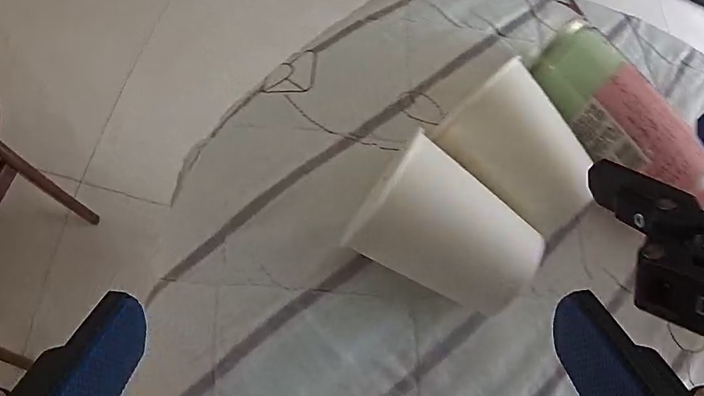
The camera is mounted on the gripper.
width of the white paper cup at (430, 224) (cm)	5.7
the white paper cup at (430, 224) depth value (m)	0.220
